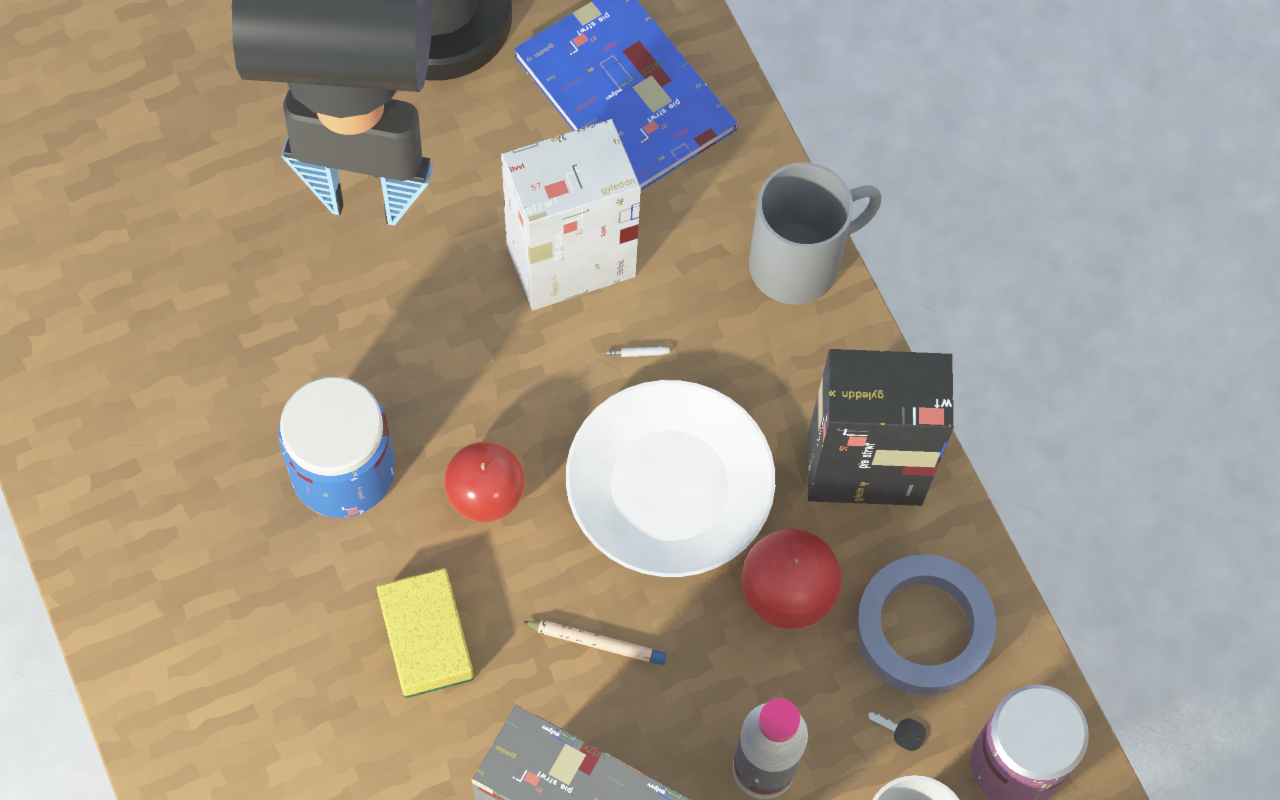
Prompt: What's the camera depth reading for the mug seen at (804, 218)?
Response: Around 2.1 meters.

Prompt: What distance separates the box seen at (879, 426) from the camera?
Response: Around 1.8 meters.

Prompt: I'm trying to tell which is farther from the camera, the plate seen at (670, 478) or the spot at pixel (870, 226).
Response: The spot at pixel (870, 226).

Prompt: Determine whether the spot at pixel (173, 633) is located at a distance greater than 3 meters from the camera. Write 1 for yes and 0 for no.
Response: 0

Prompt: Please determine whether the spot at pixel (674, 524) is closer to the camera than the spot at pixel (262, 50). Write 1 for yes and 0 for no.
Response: 0

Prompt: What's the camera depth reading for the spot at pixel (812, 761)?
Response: Around 1.9 meters.

